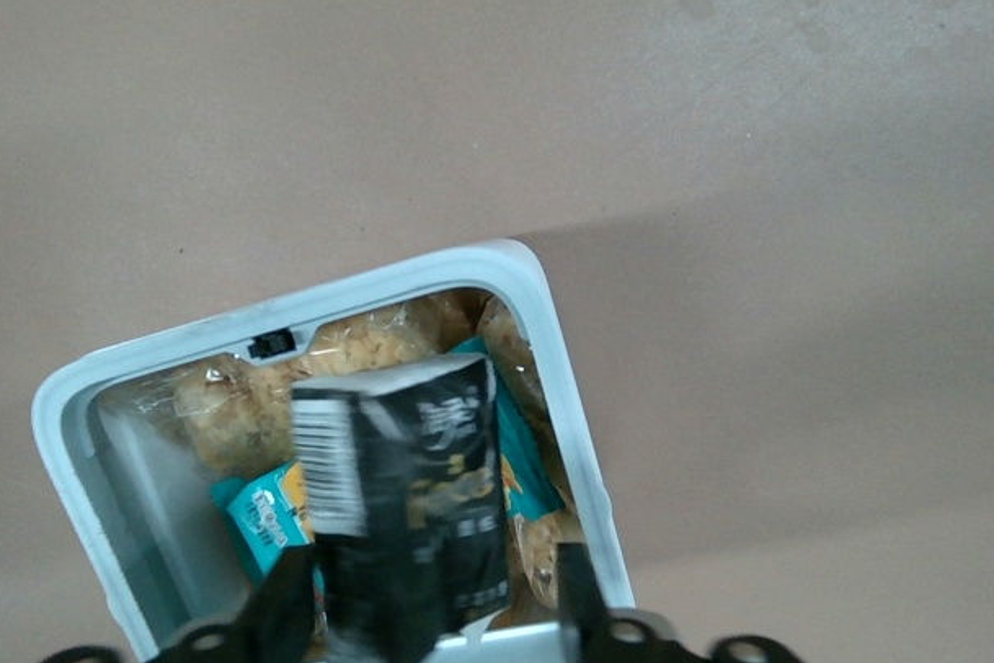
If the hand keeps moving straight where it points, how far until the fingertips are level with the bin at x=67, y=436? 1.5 cm
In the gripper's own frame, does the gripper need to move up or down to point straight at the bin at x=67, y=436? up
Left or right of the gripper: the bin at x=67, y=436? left
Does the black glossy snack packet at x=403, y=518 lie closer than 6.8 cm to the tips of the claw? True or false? true
